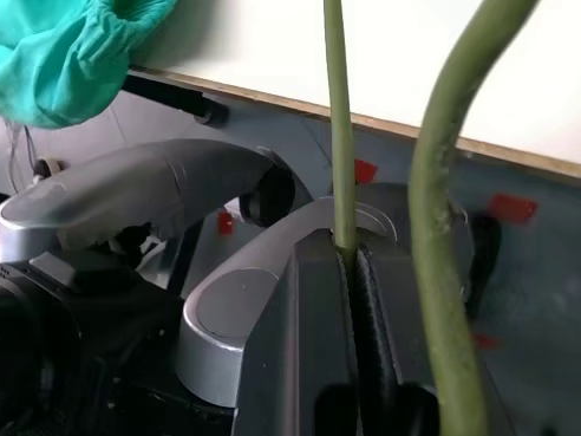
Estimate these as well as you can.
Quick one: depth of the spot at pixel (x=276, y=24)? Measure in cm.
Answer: 16.1 cm
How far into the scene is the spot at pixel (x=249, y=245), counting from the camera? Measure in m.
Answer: 0.317 m
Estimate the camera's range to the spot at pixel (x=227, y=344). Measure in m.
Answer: 0.243 m
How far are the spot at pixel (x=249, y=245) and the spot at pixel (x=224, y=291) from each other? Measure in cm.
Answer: 5.3 cm
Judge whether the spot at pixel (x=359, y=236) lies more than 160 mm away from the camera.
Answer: no
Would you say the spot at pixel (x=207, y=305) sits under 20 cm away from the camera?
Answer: no
